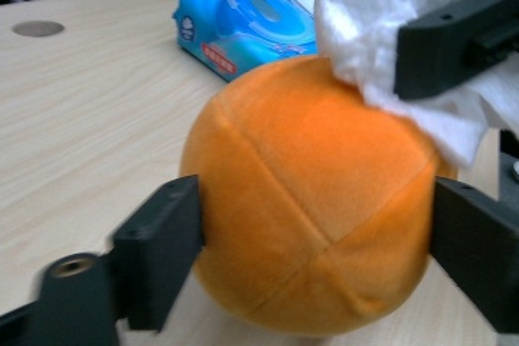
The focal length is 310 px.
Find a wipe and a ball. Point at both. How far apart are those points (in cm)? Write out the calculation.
Wipe: pixel (453, 120), depth ≈ 9.7 cm
Ball: pixel (315, 195), depth ≈ 7.6 cm
Offset in the image plane ≈ 5.0 cm
Depth offset = 9.7 − 7.6 = 2.1 cm
Straight-line distance = √(offset in the image plane² + depth offset²) = √(5.0² + 2.1²) = 5.4 cm
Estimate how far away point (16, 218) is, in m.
0.184
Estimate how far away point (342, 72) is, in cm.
8.8
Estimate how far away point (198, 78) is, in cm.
33.2
